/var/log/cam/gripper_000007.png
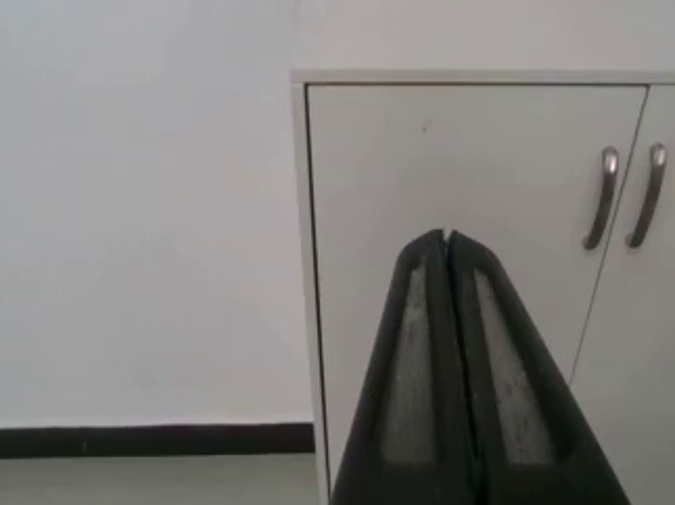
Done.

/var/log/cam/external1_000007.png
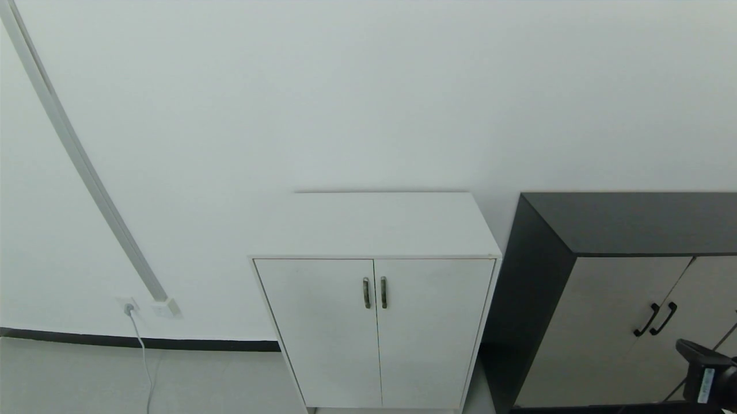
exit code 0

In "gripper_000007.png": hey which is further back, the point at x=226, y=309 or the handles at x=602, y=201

The point at x=226, y=309.

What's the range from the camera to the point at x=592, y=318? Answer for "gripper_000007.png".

582 mm.

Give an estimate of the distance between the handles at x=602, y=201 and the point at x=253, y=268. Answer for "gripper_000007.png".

493 mm.

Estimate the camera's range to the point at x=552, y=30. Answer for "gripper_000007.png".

508 mm.

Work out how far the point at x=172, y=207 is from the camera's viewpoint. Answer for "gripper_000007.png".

827 mm.

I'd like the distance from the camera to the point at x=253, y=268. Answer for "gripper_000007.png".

881 mm.

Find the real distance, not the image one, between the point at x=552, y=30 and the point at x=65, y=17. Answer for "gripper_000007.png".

471 mm.

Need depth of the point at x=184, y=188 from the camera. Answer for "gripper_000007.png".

811 mm.

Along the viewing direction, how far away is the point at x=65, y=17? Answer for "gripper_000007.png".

700 mm.

